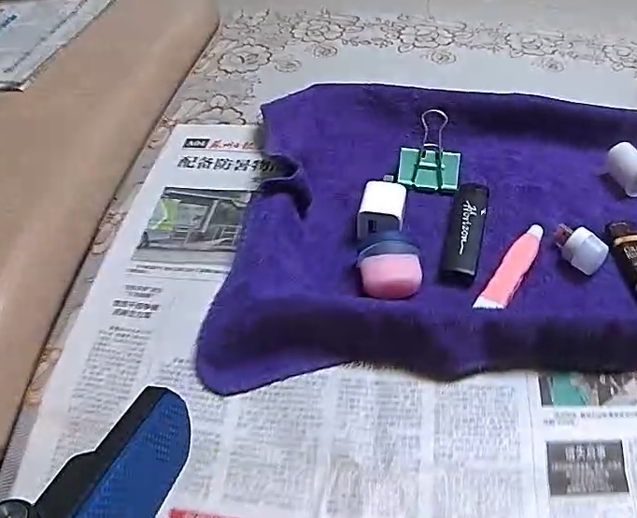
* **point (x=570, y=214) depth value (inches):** 14.3
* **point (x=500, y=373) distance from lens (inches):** 11.5
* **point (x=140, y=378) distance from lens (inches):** 12.0
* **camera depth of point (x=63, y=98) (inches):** 16.7
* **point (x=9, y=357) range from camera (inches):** 11.4
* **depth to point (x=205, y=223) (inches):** 15.1
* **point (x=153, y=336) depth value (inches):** 12.7
